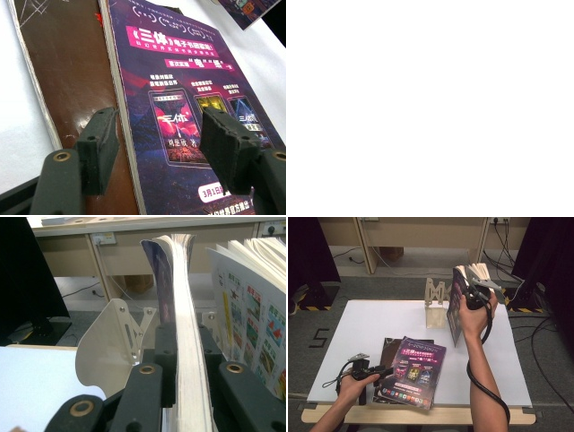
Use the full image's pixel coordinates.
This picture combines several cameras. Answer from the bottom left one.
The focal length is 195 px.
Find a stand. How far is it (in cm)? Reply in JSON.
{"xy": [111, 342], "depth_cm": 33.0}
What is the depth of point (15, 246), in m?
1.180
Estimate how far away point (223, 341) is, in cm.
30.8
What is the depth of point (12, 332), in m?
1.482
